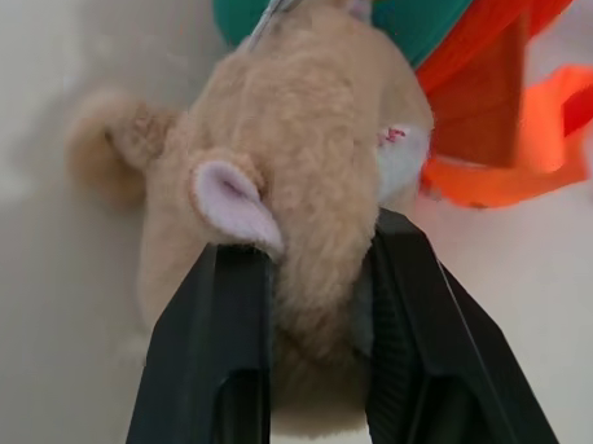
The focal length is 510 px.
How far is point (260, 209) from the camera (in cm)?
7.5
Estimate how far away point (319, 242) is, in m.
0.07
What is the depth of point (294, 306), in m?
0.07
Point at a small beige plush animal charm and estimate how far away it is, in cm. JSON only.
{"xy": [306, 128], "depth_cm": 7.9}
